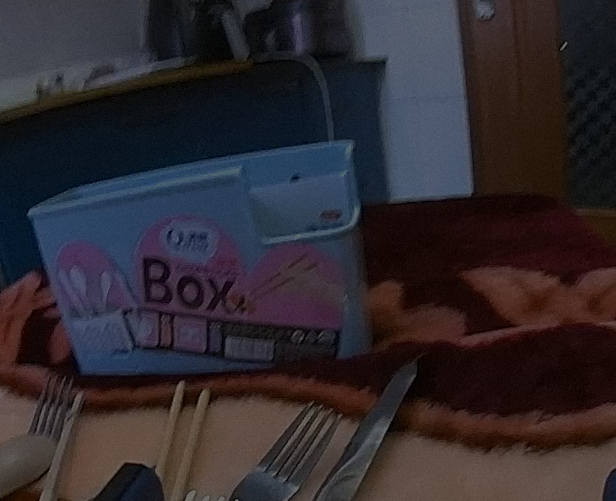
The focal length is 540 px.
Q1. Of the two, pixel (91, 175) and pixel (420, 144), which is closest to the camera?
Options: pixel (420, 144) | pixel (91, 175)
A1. pixel (91, 175)

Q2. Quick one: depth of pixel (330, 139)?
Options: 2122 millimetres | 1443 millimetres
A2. 1443 millimetres

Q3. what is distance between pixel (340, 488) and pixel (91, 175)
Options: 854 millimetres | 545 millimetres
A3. 854 millimetres

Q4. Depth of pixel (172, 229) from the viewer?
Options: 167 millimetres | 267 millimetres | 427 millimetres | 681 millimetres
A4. 267 millimetres

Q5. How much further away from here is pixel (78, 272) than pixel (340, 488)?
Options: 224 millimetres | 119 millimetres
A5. 119 millimetres

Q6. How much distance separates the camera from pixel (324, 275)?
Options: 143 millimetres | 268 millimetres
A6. 268 millimetres

